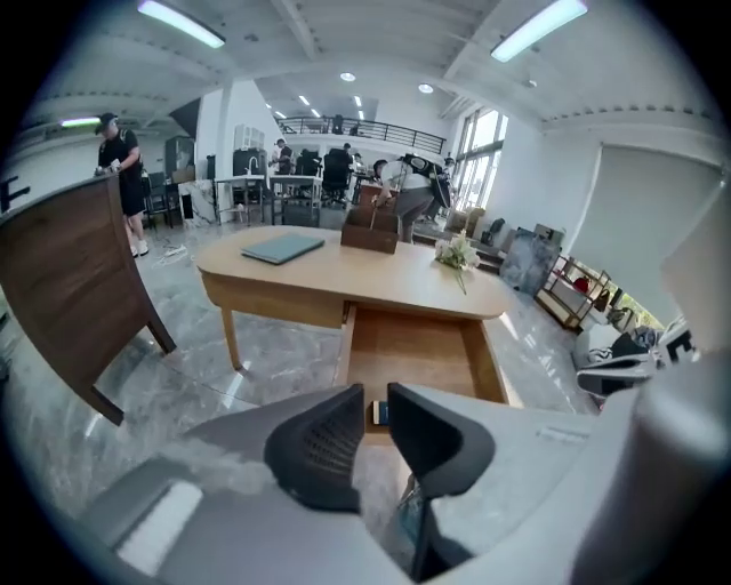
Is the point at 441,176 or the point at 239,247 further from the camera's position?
the point at 441,176

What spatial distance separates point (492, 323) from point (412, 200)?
54.59 inches

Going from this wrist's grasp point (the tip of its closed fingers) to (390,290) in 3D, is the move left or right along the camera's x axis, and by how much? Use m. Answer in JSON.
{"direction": "right", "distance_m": 0.033}

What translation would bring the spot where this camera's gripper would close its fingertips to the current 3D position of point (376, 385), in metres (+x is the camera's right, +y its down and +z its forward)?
(0.003, 0.124, 0.211)

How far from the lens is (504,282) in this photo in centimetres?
199.3

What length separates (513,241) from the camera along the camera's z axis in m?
1.958

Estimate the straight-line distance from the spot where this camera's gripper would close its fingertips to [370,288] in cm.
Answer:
25.9

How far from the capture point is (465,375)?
359 millimetres

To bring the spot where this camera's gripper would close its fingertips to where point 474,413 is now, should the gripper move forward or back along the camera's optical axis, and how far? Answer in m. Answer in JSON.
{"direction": "back", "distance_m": 0.047}

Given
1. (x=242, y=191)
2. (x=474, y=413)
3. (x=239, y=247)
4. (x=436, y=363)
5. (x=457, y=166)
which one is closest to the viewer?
(x=474, y=413)

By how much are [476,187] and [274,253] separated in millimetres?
4908

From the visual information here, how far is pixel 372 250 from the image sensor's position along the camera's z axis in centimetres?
57.3

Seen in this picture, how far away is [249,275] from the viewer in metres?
0.321

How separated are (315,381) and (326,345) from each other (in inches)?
7.00

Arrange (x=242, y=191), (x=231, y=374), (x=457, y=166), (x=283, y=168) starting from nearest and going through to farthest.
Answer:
(x=231, y=374)
(x=242, y=191)
(x=283, y=168)
(x=457, y=166)

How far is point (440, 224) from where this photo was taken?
3387 millimetres

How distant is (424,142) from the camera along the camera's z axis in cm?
452.7

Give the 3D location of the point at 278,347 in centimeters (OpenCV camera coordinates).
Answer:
(-40.5, 22.3, 68.3)

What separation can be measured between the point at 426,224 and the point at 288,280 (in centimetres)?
331.1

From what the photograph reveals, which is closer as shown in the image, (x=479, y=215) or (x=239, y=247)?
(x=239, y=247)

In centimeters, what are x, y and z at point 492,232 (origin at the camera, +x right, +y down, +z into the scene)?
(224.7, -119.1, 267.5)

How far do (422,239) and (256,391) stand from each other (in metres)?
2.513

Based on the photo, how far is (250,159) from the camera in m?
2.039

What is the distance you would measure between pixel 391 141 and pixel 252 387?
7.096 meters

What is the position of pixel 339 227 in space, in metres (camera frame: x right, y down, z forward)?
(-0.508, -1.134, 2.683)

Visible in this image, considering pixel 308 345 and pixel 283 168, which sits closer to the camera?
pixel 308 345

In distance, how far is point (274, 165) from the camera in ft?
9.781
